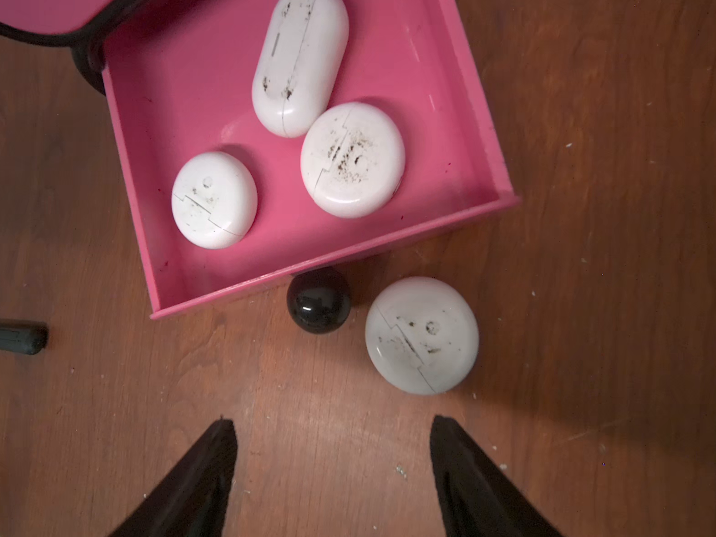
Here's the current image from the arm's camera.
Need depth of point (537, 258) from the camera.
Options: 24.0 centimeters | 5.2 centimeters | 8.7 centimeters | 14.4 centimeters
14.4 centimeters
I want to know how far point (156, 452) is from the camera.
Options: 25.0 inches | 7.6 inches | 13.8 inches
7.6 inches
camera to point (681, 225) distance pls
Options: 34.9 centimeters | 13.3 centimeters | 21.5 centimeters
13.3 centimeters
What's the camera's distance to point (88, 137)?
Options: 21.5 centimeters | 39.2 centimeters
21.5 centimeters
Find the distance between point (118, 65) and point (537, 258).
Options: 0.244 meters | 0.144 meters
0.244 meters
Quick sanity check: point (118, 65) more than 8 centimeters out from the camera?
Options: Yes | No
Yes
